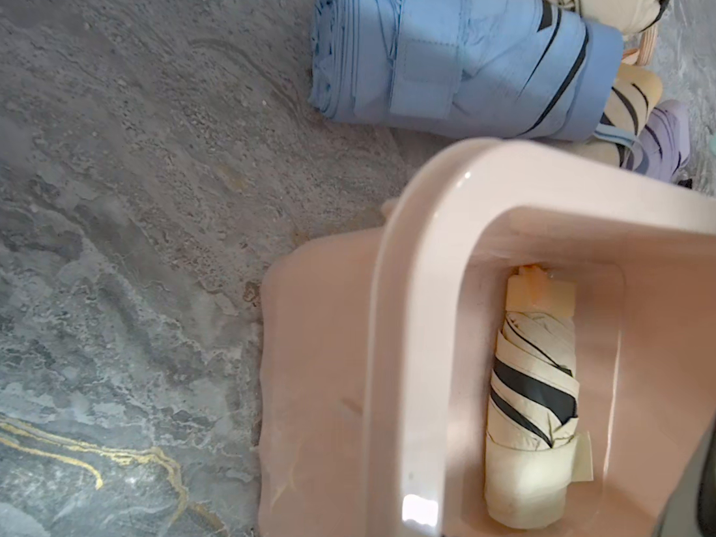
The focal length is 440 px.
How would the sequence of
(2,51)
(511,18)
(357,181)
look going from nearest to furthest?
(2,51) → (511,18) → (357,181)

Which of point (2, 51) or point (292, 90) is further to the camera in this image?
point (292, 90)

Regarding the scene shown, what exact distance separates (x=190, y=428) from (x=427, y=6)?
0.192 meters

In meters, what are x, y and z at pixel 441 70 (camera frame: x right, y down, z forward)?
(0.036, -0.078, 0.191)

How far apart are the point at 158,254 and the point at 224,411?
70 millimetres

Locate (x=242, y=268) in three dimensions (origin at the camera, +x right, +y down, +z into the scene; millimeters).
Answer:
(-51, 1, 203)

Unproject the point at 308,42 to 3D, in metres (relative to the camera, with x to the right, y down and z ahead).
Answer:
(-0.022, -0.097, 0.214)

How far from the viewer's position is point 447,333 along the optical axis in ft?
0.257

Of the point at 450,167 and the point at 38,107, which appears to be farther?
the point at 38,107

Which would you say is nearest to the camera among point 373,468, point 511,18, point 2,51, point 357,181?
point 373,468

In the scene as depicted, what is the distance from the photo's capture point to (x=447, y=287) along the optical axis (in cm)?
7.9

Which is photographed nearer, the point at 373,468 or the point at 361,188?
the point at 373,468

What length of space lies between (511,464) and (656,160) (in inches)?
8.99

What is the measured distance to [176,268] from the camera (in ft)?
0.622

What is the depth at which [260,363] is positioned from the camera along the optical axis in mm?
208

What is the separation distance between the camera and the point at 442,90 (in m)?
0.195

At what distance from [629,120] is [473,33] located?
13.9cm

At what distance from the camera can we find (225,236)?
0.199 metres

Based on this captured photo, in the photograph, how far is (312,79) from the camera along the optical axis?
21.6 centimetres

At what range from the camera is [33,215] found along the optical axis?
16.6 cm

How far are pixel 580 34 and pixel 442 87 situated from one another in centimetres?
7.6

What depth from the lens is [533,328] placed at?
0.842ft

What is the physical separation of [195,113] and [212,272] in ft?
0.200
